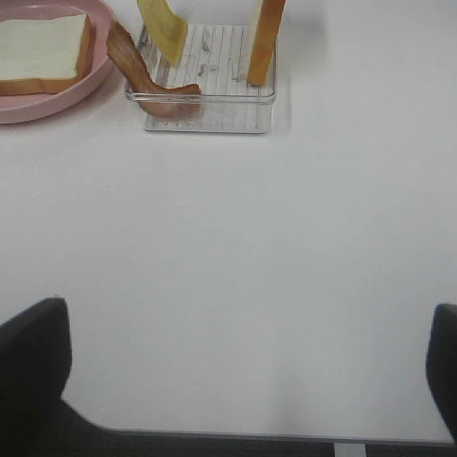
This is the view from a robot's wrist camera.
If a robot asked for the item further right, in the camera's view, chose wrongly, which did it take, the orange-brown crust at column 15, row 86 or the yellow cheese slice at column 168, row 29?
The orange-brown crust.
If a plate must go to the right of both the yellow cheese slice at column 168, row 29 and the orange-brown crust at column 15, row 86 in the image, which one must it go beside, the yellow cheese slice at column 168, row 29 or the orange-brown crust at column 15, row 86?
The yellow cheese slice.
